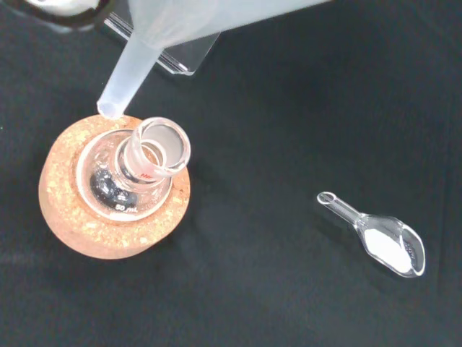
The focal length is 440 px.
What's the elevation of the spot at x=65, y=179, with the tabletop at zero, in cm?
3.0 cm
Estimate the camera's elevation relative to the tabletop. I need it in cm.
25.3 cm
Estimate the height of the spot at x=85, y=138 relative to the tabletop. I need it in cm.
3.1 cm
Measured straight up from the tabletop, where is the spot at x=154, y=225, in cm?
3.0 cm
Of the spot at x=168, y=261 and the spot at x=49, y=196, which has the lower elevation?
the spot at x=168, y=261
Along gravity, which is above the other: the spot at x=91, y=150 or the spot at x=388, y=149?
the spot at x=91, y=150
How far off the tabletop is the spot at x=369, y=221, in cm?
1.7 cm
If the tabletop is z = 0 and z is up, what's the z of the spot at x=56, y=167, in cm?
3.0 cm
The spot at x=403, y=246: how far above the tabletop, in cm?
1.6 cm
